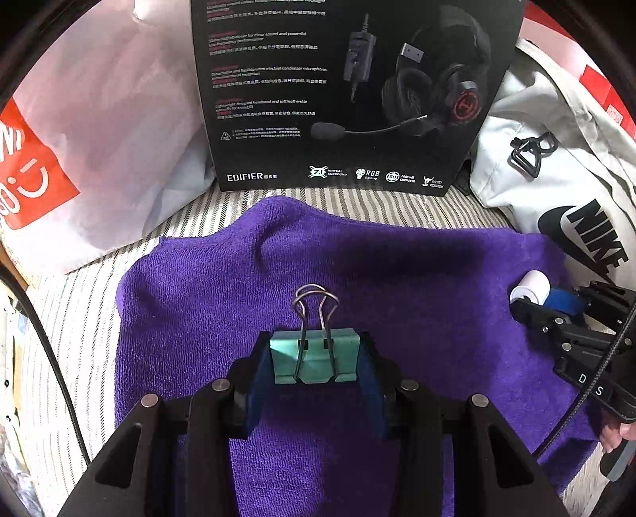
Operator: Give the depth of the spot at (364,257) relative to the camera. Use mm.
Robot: 131 millimeters.
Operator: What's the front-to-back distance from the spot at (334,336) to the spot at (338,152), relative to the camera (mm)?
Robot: 54 millimeters.
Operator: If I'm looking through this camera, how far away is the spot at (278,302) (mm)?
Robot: 131 millimeters.
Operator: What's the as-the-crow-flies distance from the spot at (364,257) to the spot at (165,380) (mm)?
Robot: 125 millimeters.
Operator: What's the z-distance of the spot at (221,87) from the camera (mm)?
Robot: 109 millimeters.
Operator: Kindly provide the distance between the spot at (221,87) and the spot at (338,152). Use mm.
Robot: 97 millimeters.
